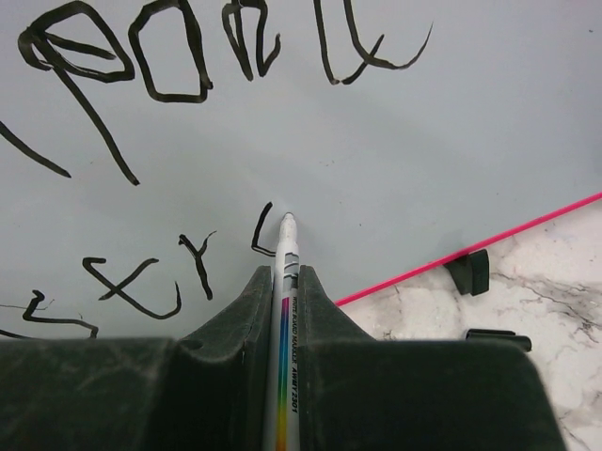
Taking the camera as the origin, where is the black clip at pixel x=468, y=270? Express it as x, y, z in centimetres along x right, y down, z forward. 10.7, 2.8, 23.9
